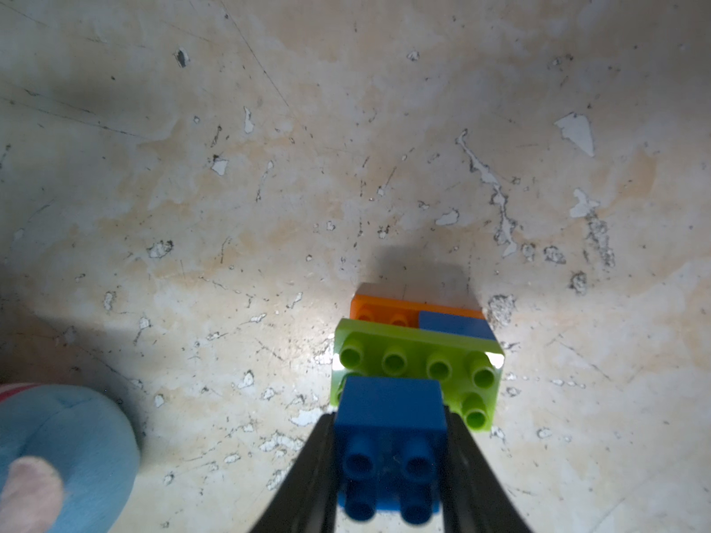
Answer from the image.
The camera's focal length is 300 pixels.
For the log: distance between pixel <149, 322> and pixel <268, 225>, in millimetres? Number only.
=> 87
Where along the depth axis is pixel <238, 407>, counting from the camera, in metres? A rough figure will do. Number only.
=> 0.18
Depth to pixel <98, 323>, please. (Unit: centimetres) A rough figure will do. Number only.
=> 18
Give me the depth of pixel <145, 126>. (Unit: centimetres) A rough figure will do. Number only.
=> 15
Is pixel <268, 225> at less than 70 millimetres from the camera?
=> No
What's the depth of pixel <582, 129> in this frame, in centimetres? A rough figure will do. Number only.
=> 12
